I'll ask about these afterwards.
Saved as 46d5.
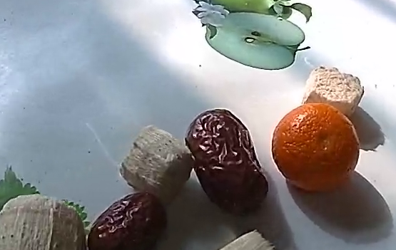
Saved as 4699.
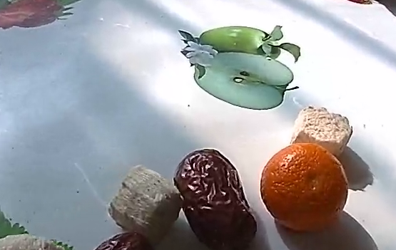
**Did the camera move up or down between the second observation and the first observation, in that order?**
down

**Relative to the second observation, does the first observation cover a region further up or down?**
down

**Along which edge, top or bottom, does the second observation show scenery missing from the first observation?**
top

